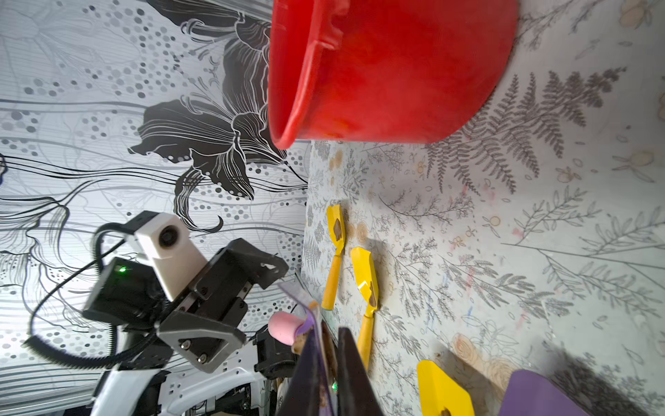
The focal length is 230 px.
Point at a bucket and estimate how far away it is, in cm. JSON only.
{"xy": [384, 70], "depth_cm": 16.1}
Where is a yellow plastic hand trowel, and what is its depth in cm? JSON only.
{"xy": [444, 397], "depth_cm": 23.8}
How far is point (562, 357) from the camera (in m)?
0.163
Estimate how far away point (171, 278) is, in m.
0.230
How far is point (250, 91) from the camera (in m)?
0.686
